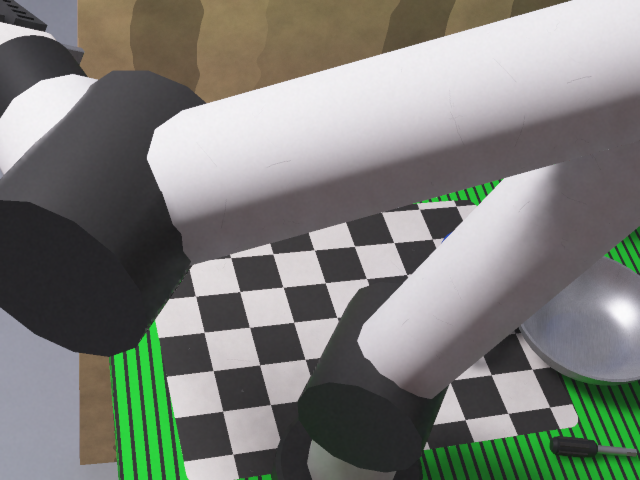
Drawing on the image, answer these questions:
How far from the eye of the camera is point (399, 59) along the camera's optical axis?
1.595ft

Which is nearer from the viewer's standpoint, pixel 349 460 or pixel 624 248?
pixel 349 460

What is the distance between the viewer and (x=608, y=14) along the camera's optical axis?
0.477m

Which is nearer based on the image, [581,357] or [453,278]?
[453,278]

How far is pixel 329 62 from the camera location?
129.0 centimetres

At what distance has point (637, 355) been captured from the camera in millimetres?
1041

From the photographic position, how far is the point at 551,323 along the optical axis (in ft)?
3.495

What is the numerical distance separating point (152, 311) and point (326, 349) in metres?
0.320

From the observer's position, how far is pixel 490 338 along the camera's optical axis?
671 mm

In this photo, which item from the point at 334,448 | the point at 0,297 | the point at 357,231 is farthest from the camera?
the point at 357,231

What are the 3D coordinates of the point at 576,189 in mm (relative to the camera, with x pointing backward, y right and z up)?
(-562, 137, 27)

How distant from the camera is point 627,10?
0.477 meters

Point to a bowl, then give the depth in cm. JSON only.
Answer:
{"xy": [591, 326], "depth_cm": 107.2}

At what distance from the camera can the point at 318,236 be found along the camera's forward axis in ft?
3.603

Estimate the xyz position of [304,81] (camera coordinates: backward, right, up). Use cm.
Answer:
(-49.4, -0.7, 7.4)

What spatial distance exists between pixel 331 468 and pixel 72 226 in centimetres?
44.5

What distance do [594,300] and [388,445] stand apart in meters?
0.418

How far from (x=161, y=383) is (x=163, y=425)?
0.144 feet
